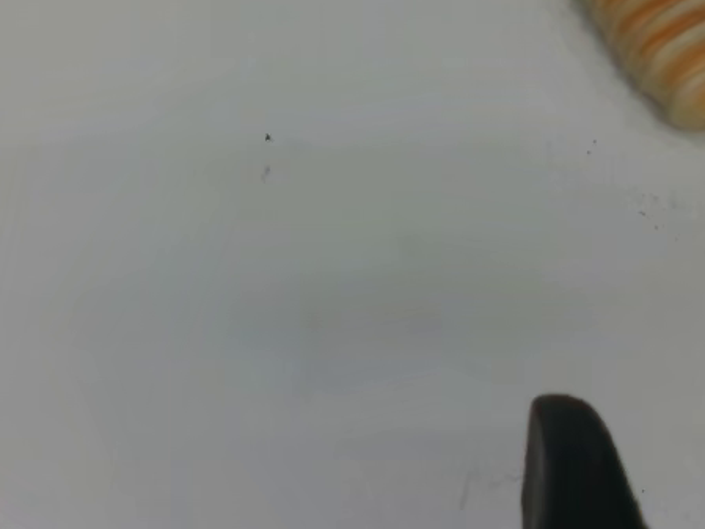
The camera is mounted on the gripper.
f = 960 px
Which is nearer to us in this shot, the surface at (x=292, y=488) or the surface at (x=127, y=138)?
surface at (x=292, y=488)
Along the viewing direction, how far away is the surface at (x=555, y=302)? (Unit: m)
0.476
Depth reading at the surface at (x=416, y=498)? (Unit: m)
0.442
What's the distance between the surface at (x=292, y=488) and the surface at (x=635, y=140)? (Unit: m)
0.252
